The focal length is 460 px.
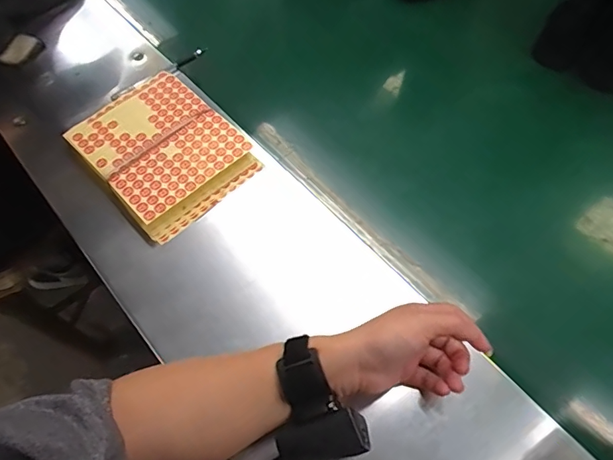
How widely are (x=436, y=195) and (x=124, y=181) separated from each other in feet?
1.90

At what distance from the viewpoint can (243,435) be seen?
15.02 inches

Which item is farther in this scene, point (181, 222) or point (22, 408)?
point (181, 222)

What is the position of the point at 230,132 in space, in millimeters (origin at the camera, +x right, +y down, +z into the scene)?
(-92, -118, 553)

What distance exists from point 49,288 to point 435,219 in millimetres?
885

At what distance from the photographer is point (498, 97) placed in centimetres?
78.5

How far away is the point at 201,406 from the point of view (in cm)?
37.4

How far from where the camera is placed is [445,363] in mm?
434

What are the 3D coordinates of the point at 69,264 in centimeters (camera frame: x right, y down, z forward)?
(-56.2, 8.1, 104.8)

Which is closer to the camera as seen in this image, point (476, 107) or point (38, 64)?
point (38, 64)

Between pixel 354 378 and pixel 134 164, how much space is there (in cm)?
34.1

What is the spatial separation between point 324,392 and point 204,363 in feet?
0.34

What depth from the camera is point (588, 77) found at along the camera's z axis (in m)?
0.69

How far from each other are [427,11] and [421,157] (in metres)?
0.24

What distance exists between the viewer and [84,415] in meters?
0.34

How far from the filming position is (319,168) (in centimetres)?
88.2

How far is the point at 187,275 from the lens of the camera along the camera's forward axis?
487 millimetres

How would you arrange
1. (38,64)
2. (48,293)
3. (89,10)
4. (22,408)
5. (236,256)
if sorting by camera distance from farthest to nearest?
(48,293)
(89,10)
(38,64)
(236,256)
(22,408)

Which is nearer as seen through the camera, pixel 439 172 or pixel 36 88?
pixel 36 88

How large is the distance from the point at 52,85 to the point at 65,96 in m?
0.05

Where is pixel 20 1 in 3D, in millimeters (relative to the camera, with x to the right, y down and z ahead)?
(-452, -361, 691)

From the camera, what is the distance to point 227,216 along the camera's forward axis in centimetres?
52.3

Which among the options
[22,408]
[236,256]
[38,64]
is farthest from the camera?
[38,64]
